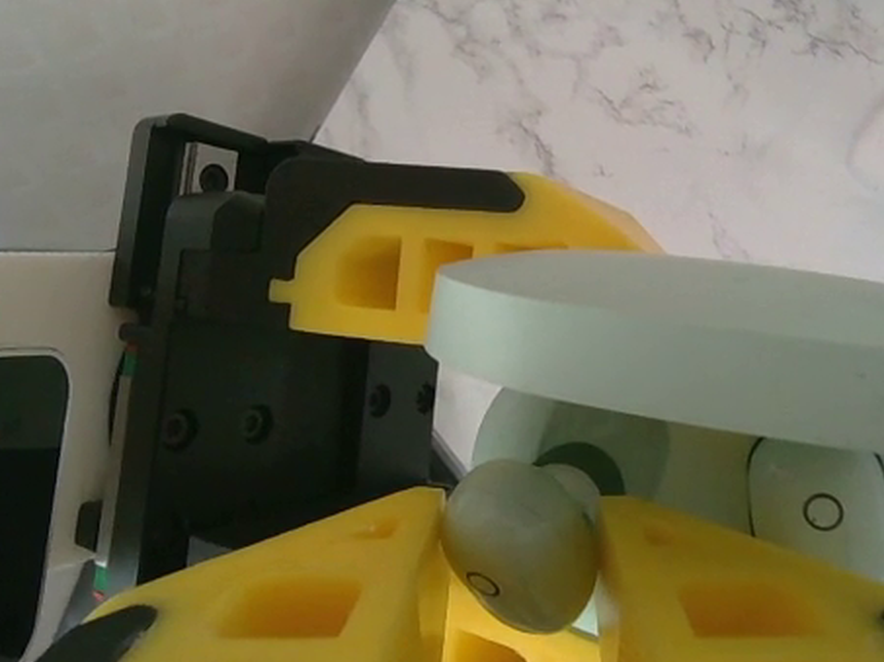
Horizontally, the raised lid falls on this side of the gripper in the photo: right
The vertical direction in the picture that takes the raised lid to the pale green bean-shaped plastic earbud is down.
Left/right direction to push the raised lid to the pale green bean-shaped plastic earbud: left.
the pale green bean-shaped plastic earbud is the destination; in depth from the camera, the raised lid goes farther
